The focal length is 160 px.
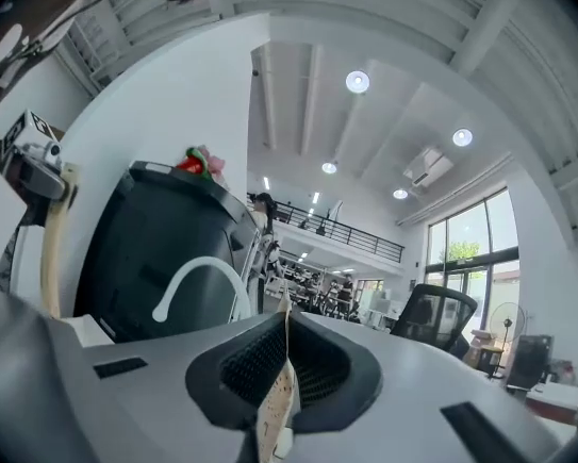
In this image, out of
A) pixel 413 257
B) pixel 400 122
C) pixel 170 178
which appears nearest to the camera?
pixel 170 178

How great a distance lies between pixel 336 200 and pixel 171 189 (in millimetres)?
6758

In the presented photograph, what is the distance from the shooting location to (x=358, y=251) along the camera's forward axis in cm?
602.9

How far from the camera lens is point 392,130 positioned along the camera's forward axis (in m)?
3.977

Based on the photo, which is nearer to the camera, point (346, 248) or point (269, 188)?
point (346, 248)

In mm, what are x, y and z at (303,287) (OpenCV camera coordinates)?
(525, 1988, 5464)

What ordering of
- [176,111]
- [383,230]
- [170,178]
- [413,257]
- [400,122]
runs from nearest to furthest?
[170,178] < [176,111] < [400,122] < [413,257] < [383,230]

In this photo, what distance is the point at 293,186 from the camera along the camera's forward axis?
21.917ft

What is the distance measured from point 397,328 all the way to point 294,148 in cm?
730.4

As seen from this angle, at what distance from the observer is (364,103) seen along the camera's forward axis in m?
3.798

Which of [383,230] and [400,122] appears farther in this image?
[383,230]

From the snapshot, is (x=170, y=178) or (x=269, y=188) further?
(x=269, y=188)

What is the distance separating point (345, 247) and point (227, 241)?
6.101 m

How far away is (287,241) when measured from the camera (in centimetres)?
665.1

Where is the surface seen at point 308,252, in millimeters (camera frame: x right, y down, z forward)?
(840, 935, 6971)

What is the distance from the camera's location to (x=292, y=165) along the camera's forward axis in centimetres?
663.2

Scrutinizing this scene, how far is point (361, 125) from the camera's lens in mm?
4461

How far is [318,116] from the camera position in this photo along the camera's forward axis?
486.2 centimetres

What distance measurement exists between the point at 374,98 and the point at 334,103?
1245mm

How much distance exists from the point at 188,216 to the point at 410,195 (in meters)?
7.289

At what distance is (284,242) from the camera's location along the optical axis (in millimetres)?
6809

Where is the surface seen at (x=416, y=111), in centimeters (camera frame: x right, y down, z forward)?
(346.6, -327.3, 306.4)

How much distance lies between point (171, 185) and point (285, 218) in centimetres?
632.7
